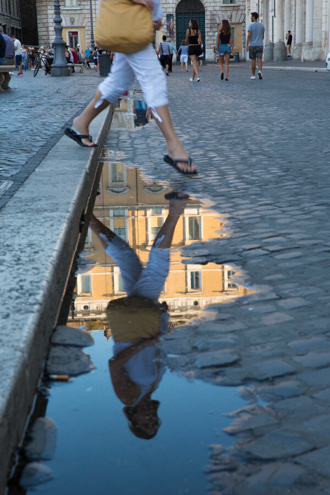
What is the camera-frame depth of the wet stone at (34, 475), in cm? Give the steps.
Edges: (20, 477), (53, 477)
Physical size across the view ≈ 7.4 cm
Apparent size = 53 - 20 = 33 px
Focal length ≈ 660 px
Depth = focal length · physical size / apparent size = 660 · 7.4 / 33 = 148.0 cm
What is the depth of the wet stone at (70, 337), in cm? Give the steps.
Edges: (51, 337), (93, 340)
Physical size across the view ≈ 14.4 cm
Apparent size = √((93 - 51)² + (340 - 337)²) = 42 px
Depth = focal length · physical size / apparent size = 660 · 14.4 / 42 = 226.3 cm
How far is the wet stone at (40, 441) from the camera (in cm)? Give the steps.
Edges: (40, 417), (40, 460)
Physical size across the view ≈ 10.6 cm
Apparent size = 460 - 417 = 43 px
Depth = focal length · physical size / apparent size = 660 · 10.6 / 43 = 162.7 cm
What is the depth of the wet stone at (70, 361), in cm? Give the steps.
Edges: (46, 364), (93, 367)
Physical size across the view ≈ 14.9 cm
Apparent size = √((93 - 46)² + (367 - 364)²) = 47 px
Depth = focal length · physical size / apparent size = 660 · 14.9 / 47 = 209.2 cm
